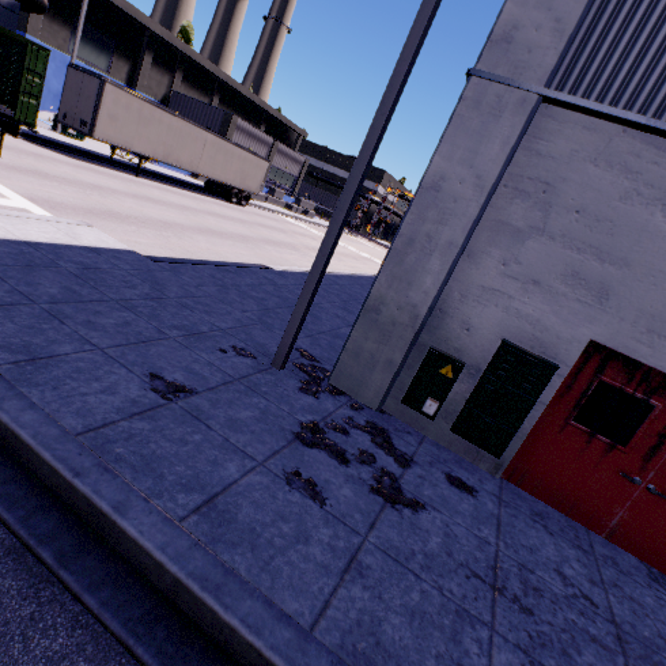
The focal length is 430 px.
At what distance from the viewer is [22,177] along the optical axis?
12.8 metres

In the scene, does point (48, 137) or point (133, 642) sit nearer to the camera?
point (133, 642)

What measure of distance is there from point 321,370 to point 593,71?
560 cm

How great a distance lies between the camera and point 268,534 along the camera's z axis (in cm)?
361

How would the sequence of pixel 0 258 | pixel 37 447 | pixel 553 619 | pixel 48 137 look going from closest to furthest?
pixel 37 447, pixel 553 619, pixel 0 258, pixel 48 137

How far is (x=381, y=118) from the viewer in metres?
5.89

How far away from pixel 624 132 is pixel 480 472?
15.9 ft

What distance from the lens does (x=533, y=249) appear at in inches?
242

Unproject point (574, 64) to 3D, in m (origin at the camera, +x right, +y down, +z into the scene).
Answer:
(3.04, -3.40, 5.78)

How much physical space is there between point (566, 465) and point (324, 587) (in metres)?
4.53

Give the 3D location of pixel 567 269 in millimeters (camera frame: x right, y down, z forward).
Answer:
(3114, -838, 6027)

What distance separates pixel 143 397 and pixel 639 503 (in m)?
6.57

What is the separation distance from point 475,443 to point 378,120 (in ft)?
15.6

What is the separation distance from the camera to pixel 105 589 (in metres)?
2.79

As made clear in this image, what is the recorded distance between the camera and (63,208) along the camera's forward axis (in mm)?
11477

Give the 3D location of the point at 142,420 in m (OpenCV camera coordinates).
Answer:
(-1.93, 0.89, 4.26)

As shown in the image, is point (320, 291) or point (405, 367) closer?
point (405, 367)

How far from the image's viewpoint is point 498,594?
13.7 ft

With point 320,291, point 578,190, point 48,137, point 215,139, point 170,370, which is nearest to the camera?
point 170,370

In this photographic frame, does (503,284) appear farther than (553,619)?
Yes

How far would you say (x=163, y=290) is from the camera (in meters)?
8.06

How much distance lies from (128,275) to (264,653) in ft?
23.1

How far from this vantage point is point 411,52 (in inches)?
223
